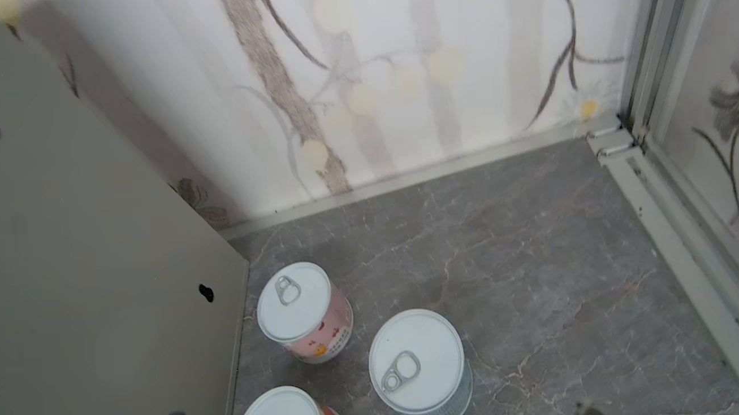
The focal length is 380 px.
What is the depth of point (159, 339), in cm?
32.0
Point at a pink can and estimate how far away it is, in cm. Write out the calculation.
Position in the image: (305, 313)
Endpoints: (267, 284), (348, 339)
Size in pixels = sqrt((348 - 267)**2 + (339 - 284)**2) = 98 px
Real size ~ 9.5 cm
Depth = focal length * real size / size in pixels = 380 * 9.5 / 98 = 36.8 cm
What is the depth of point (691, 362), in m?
0.296
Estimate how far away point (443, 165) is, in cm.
49.5
